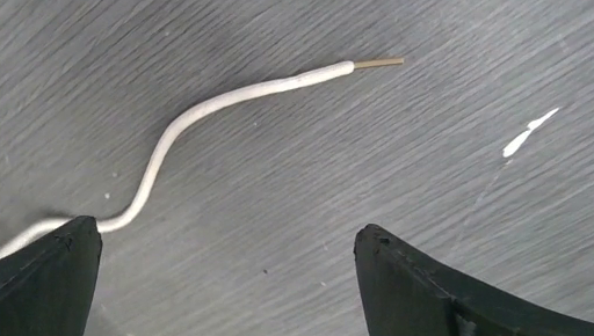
the spot at pixel (156, 277) further than 9.9 centimeters from cam
Reply YES or NO.
=> YES
What's the spatial distance between the spot at pixel (368, 116) and the spot at pixel (478, 41)? I need it in cm.
=> 5.1
How far away does the spot at pixel (140, 322) sit from the point where this was shot? I need it in cm.
=> 25.1
I want to know how far the spot at pixel (254, 145) is from the camera. I need it in cm.
=> 22.3
What's the distance to the spot at pixel (562, 137) from the camera position? I need it in cm.
=> 22.3
